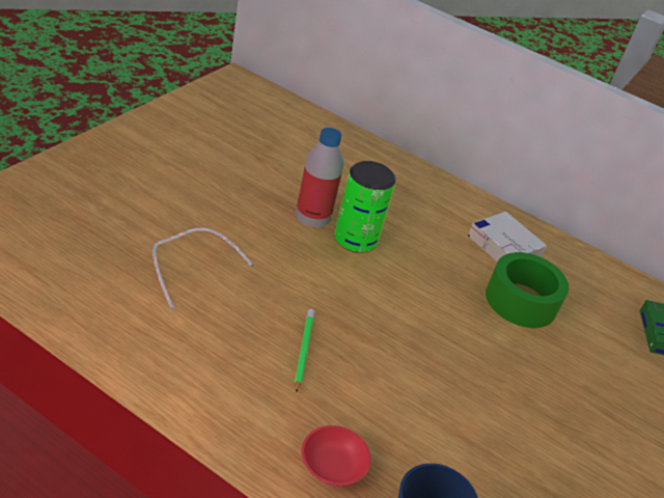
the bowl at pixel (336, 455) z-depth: 89.0 cm.
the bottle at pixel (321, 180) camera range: 114.3 cm.
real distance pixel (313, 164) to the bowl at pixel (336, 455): 42.6 cm.
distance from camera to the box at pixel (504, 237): 122.2 cm.
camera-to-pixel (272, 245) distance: 114.8 cm.
